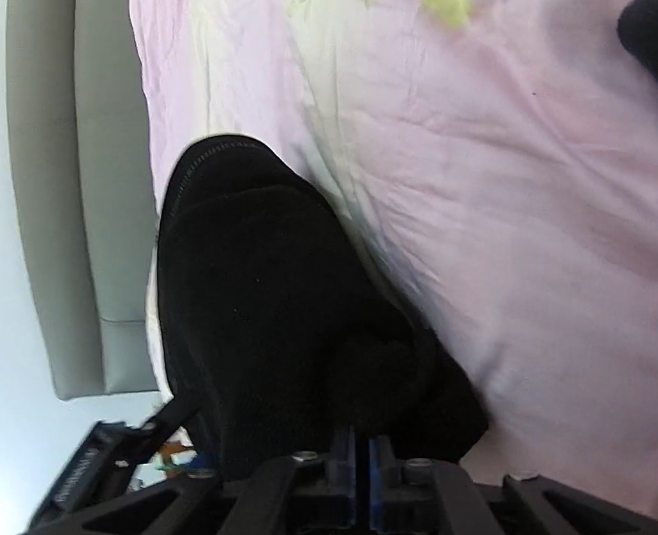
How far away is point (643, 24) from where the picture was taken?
0.333ft

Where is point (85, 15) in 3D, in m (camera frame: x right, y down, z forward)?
(-0.649, -0.683, 1.029)

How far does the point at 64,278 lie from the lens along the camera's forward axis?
52.33 inches

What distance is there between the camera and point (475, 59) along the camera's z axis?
0.167 metres

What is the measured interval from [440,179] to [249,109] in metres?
0.304

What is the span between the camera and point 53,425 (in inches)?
63.78

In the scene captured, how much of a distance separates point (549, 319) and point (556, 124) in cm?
6.7

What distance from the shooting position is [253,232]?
22.7cm

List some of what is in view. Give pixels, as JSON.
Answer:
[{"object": "black pants", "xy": [266, 293]}]

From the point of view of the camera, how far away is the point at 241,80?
0.467 metres

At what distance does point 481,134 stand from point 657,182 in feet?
0.242

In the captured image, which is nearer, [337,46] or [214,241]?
[214,241]

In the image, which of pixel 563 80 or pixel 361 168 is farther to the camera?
pixel 361 168

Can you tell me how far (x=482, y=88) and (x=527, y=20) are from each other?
0.034m

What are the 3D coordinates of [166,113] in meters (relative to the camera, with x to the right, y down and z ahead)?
(-0.321, -0.310, 0.885)

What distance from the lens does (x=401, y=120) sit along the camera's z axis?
219mm

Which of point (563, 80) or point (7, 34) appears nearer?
point (563, 80)

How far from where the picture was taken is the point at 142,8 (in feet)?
2.723
